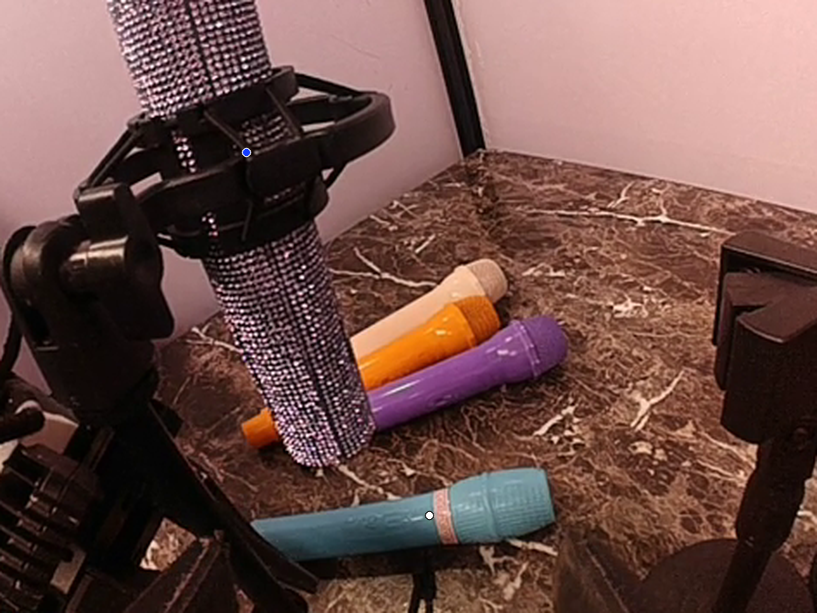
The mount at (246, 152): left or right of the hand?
left

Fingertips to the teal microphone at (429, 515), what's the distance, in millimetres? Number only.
264

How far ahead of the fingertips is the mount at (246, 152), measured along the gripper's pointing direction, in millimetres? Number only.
80

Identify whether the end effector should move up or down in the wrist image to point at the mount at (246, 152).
up

